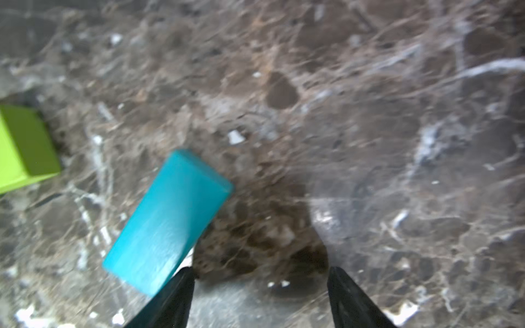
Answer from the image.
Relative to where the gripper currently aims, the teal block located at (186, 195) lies 3 cm left and 4 cm up.
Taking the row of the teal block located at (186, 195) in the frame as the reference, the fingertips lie below it.
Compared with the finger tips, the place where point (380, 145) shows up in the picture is higher.
